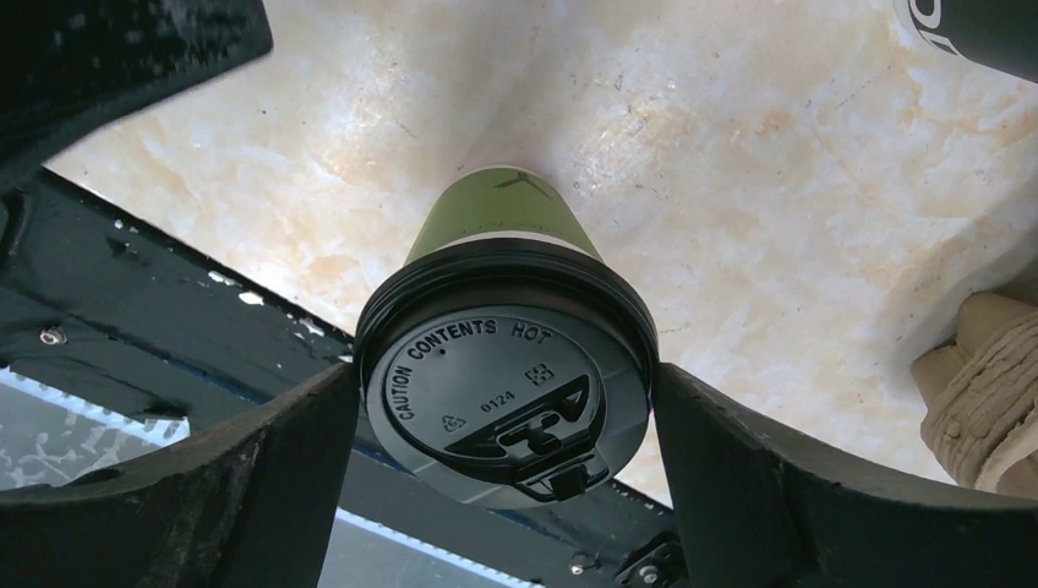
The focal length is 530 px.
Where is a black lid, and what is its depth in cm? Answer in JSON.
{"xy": [506, 333], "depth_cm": 13.0}
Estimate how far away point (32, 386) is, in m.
0.279
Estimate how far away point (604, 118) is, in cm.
22.6
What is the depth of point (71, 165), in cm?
22.4
